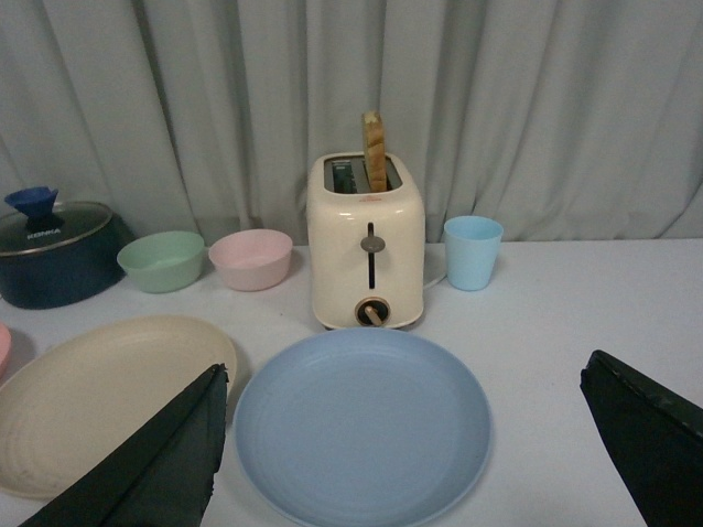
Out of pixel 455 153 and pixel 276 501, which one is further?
pixel 455 153

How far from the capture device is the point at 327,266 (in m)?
0.474

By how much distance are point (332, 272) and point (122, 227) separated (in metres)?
0.408

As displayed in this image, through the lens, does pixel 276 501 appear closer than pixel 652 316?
Yes

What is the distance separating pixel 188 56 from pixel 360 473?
0.534 metres

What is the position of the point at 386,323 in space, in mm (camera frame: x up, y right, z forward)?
(-69, 40, 503)

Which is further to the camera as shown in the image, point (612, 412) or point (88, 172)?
point (88, 172)

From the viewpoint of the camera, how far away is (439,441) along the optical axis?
38.7 cm

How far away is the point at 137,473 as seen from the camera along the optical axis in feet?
0.218

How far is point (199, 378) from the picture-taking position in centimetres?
9.1

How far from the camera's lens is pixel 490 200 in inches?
26.14

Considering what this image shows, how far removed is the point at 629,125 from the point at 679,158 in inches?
4.02

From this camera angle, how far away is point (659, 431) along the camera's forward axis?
7.7 centimetres

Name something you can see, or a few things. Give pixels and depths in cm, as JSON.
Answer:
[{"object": "blue plate", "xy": [363, 429], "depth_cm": 40.2}, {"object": "beige plate", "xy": [104, 402], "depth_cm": 43.3}]

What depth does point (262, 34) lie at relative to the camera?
21.21 inches

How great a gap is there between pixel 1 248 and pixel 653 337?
0.809 meters

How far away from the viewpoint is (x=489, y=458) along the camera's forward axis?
37.7 cm

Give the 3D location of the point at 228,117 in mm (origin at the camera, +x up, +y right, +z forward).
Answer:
(198, -166, 594)
